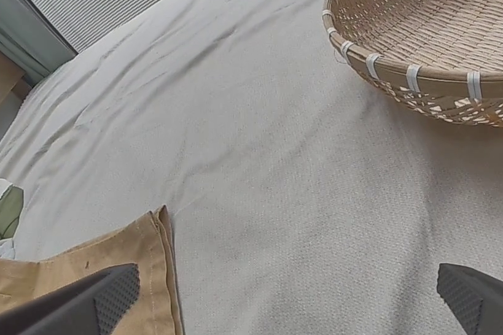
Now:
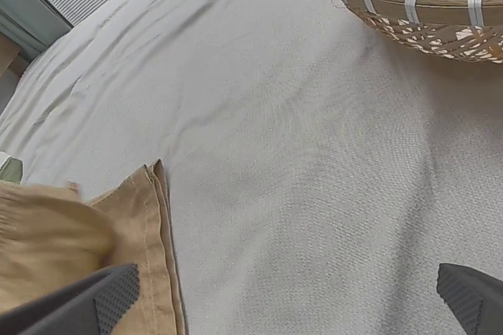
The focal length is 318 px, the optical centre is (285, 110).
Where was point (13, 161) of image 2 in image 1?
[14, 189]
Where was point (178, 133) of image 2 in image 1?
[182, 178]
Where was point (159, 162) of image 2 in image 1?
[164, 208]
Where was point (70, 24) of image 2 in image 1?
[75, 51]
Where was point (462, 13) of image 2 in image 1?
[461, 87]
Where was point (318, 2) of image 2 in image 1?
[321, 52]
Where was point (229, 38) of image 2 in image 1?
[233, 83]
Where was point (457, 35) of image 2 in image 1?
[456, 104]
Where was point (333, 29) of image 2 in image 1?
[336, 82]
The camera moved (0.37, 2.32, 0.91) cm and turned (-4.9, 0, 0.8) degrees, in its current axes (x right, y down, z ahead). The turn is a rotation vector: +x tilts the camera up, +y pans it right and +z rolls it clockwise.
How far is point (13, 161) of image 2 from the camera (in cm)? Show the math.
Match in image 1: (14, 189)
Lens distortion: too large to triangulate
Depth ≈ 54.3 cm
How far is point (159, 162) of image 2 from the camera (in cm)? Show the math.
Match in image 1: (164, 208)
Lens distortion: too large to triangulate
Depth ≈ 30.3 cm
